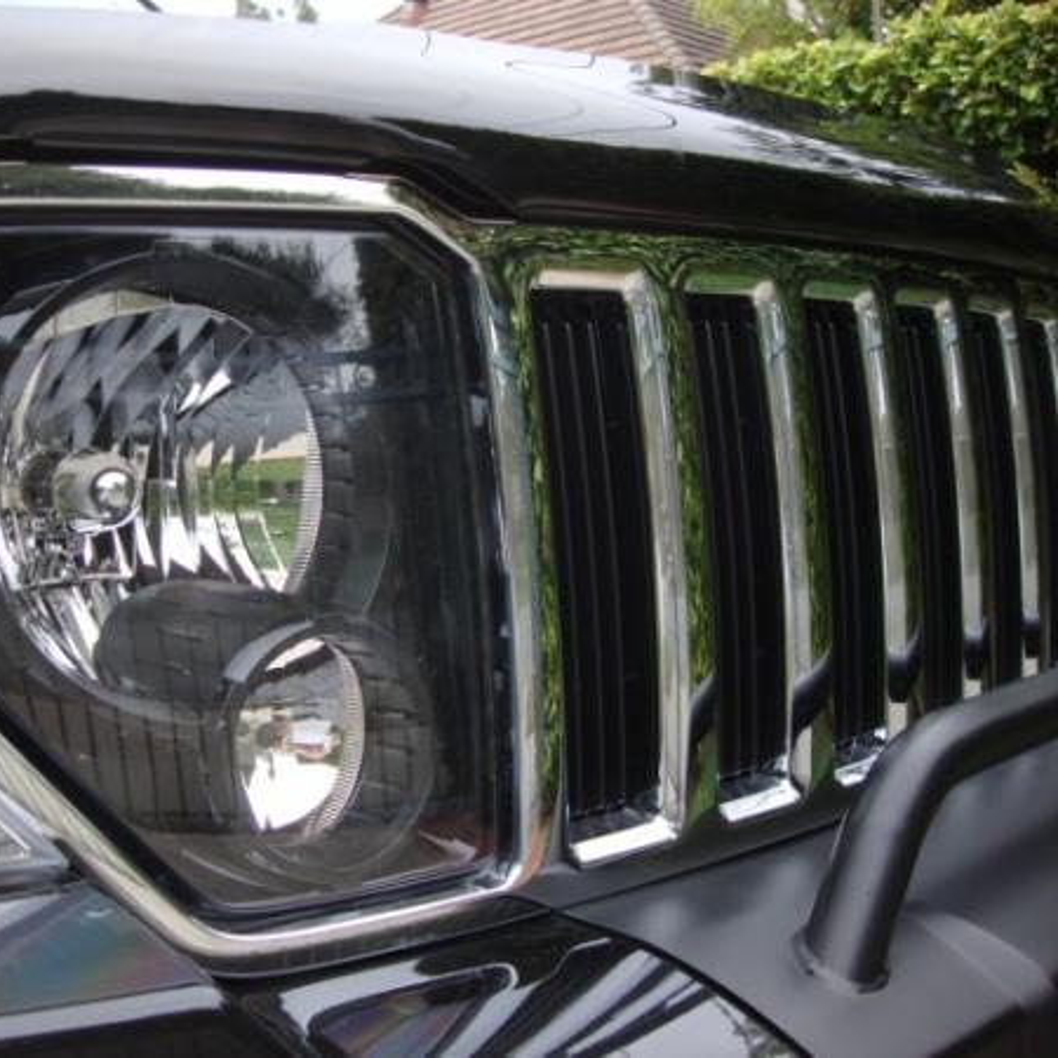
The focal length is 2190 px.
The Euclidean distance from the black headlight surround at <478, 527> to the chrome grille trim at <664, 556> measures 10.3 centimeters.
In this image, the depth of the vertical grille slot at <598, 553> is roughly 97.0 centimeters.
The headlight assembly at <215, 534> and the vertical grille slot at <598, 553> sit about 18.4 centimeters from each other.
